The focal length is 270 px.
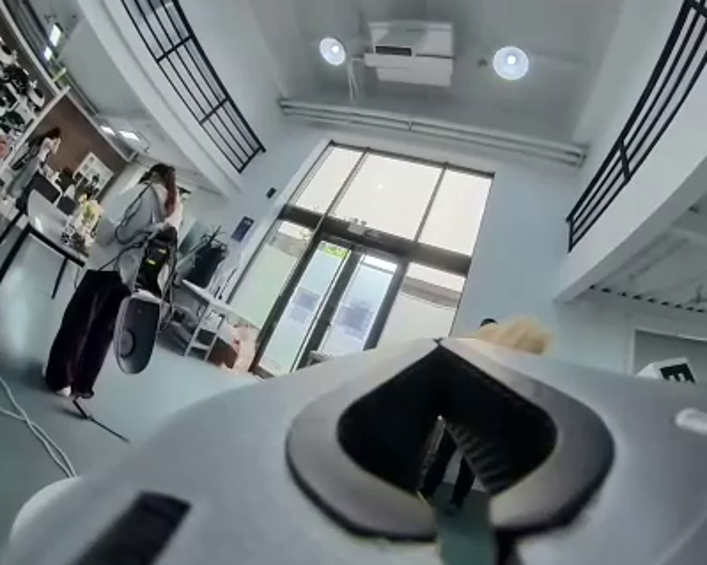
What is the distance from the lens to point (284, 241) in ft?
16.069

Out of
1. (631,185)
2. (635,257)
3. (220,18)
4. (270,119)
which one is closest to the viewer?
(631,185)

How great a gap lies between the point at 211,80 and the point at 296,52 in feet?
6.517

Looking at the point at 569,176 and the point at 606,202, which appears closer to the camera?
the point at 606,202

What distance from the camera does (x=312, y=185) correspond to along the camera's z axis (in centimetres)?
518.7

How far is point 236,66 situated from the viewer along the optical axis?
3991 mm

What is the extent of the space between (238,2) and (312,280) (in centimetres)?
508.7

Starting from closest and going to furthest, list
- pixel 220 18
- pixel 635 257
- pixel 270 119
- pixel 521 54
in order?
pixel 635 257 < pixel 521 54 < pixel 220 18 < pixel 270 119

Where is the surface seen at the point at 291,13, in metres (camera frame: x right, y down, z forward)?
(-1.661, -5.096, 3.807)

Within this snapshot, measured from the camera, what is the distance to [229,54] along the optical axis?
3.740 meters

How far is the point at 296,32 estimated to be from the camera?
419.9 centimetres

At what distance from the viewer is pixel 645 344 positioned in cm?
236.7

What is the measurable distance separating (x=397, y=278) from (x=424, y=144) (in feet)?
8.347

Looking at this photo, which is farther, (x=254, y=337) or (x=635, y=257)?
(x=254, y=337)

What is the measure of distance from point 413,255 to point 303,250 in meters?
1.864

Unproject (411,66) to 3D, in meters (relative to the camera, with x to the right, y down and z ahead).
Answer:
(0.779, -3.531, 3.442)

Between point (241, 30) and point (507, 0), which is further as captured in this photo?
point (241, 30)

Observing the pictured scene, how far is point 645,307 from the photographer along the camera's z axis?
2.382 meters

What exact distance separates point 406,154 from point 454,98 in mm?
1480

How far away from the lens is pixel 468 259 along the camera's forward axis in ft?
12.347

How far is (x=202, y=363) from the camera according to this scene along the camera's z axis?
341.9 centimetres

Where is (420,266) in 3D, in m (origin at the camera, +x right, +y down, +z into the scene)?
(1.020, -0.225, 4.074)

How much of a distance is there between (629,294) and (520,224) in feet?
6.157
